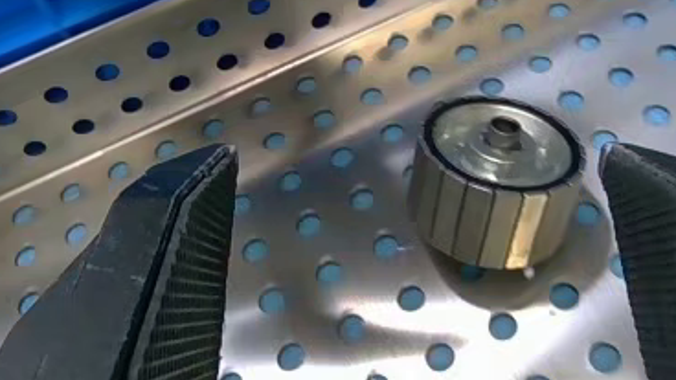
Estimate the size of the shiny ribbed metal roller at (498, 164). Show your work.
Real size ≈ 3.8 cm
Opposite edges: (482, 267), (508, 102)
Size in pixels = √((508 - 482)² + (267 - 102)²) = 167 px
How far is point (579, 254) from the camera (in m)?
0.164
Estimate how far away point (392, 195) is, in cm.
18.6
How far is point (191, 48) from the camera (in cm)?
20.3
